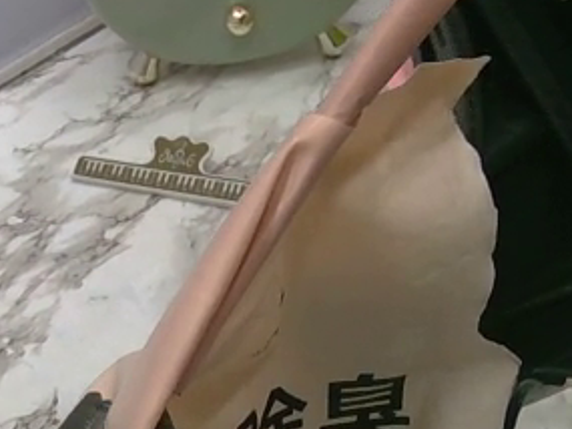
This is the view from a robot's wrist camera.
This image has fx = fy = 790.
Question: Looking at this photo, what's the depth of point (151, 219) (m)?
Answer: around 0.522 meters

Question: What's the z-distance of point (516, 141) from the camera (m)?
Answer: around 0.189 meters

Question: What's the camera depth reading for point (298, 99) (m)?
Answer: around 0.622 meters

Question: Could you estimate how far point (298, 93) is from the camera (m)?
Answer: around 0.629 meters

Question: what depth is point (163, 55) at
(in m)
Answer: around 0.615 meters

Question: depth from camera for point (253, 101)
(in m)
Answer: around 0.622 meters

